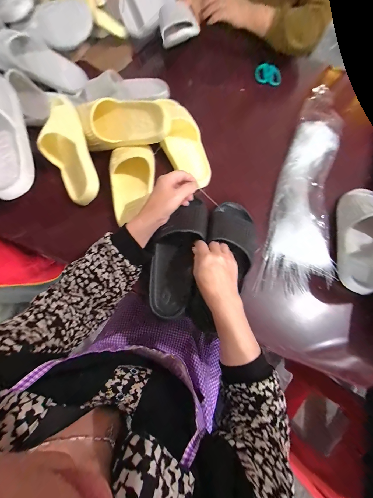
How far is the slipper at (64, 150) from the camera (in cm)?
43.8
